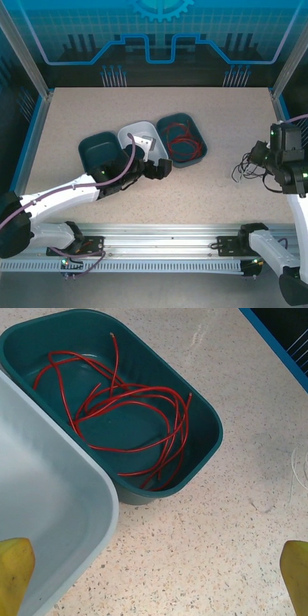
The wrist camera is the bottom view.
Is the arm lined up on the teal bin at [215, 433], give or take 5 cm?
no
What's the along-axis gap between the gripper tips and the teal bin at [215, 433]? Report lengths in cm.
approx. 21.4 cm
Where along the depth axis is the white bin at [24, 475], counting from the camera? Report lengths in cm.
approx. 25.4 cm
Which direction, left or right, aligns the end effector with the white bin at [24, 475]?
left
